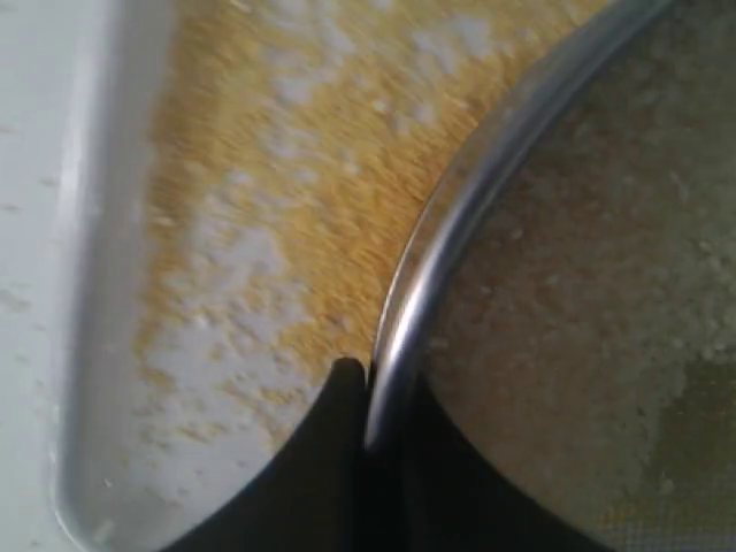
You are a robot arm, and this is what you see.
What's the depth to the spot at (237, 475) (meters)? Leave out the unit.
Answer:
0.167
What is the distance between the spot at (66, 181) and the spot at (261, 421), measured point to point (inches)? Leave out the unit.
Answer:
3.3
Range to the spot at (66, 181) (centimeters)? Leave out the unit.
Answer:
14.8
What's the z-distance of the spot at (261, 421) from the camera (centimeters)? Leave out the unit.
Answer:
16.2
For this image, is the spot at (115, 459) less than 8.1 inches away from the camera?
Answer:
yes
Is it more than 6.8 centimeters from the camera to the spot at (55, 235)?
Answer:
yes
